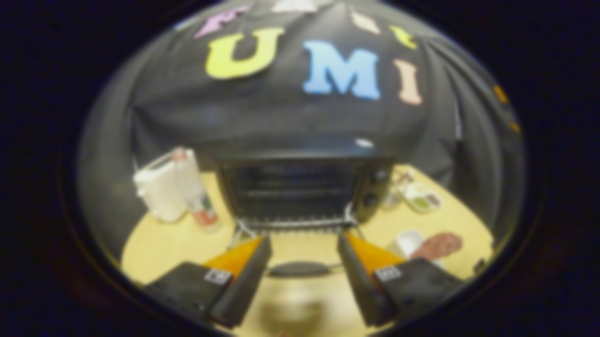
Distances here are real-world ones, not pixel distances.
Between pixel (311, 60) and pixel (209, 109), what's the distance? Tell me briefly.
From pixel (311, 60) to pixel (209, 109) it is 457 mm.
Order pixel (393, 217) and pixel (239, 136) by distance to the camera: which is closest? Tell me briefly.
Depth-wise, of pixel (393, 217) and pixel (239, 136), the nearer is pixel (393, 217).
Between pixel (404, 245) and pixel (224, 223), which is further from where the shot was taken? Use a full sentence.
In this photo, of pixel (224, 223) and pixel (404, 245), the more distant one is pixel (224, 223).
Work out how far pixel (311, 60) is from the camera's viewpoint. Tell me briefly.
The depth of pixel (311, 60) is 428 mm.
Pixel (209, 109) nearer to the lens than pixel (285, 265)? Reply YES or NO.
NO
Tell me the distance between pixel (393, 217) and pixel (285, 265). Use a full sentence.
Taking depth into account, pixel (393, 217) and pixel (285, 265) are 314 mm apart.
